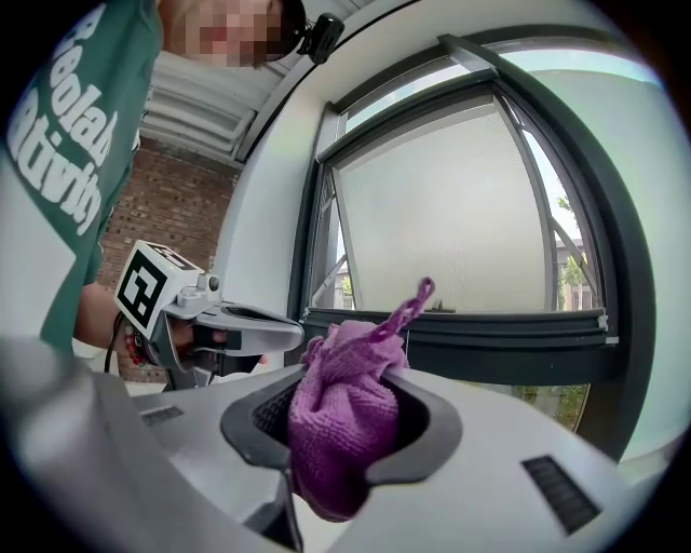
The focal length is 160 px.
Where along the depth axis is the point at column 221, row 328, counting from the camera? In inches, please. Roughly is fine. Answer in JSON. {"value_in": 4}
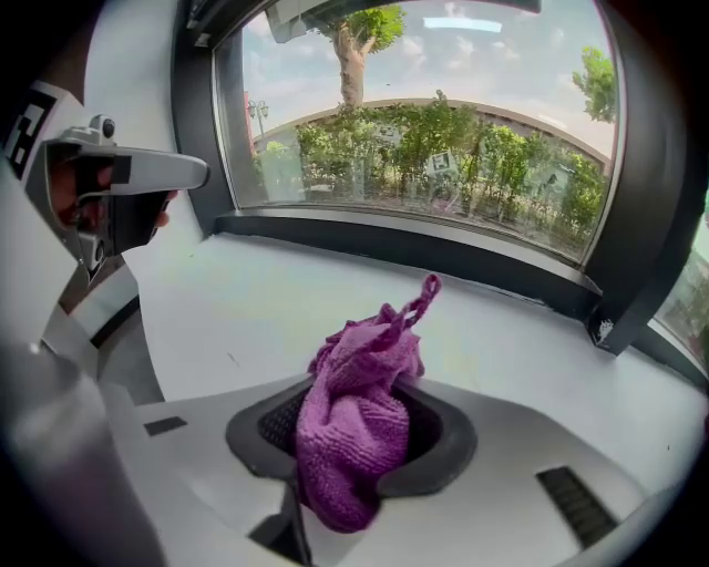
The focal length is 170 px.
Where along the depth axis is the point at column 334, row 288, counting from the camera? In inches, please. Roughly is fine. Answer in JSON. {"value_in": 8}
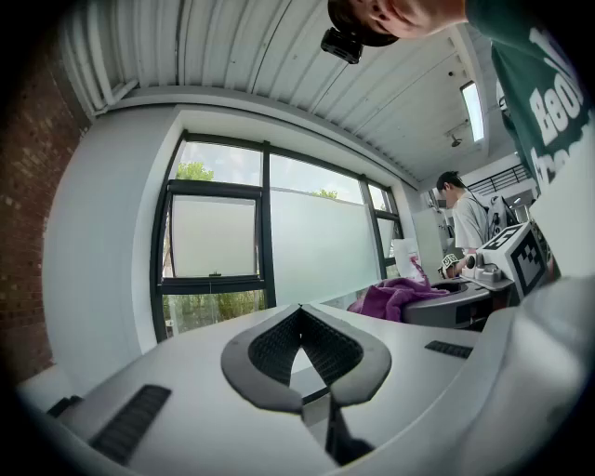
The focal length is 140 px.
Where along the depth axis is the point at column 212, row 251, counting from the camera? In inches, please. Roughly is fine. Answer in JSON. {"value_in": 44}
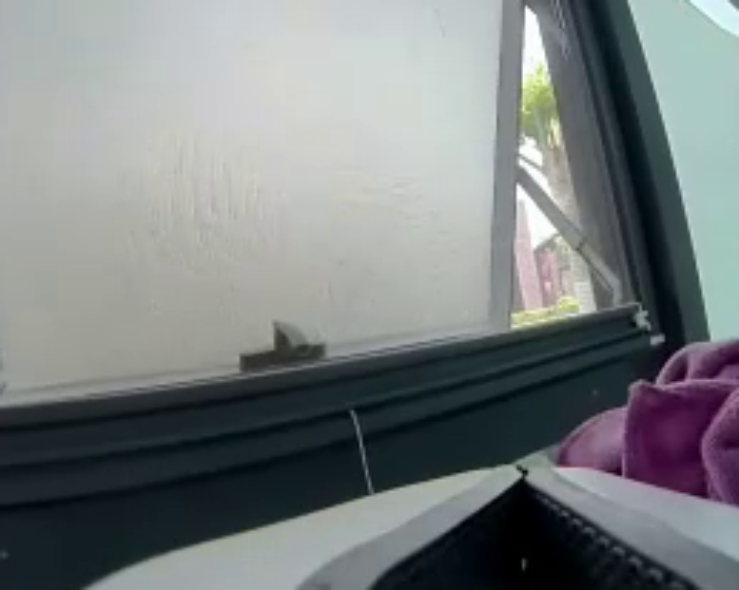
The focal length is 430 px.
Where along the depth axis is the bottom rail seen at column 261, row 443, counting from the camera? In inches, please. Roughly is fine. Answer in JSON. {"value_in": 12}
